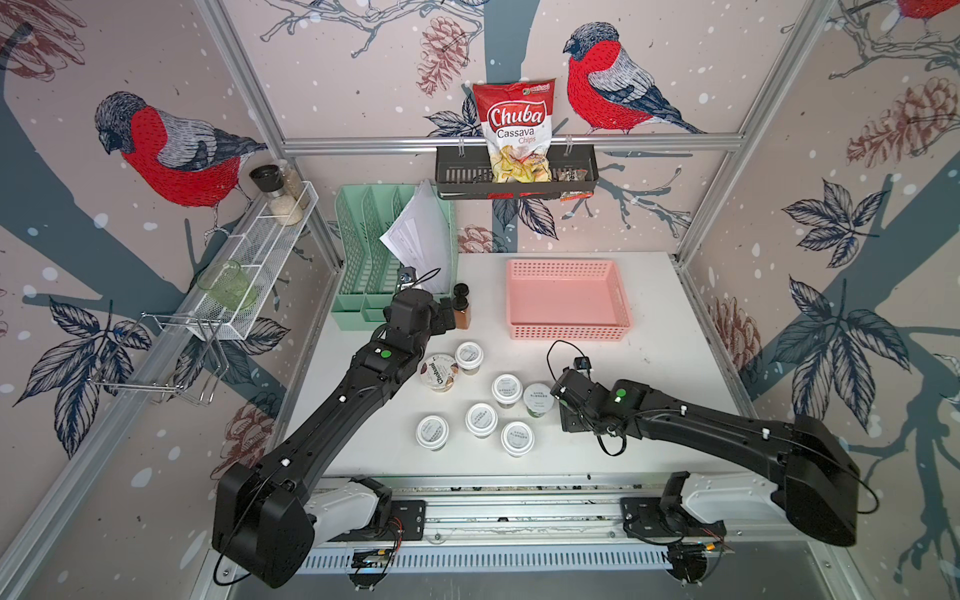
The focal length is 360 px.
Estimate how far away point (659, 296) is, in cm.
113.8
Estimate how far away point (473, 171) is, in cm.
95.6
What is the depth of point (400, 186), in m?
1.062
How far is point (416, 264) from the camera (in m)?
0.988
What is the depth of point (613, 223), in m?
1.203
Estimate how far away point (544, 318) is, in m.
1.062
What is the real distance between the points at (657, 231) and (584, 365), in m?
0.687
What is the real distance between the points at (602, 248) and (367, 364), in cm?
94.1
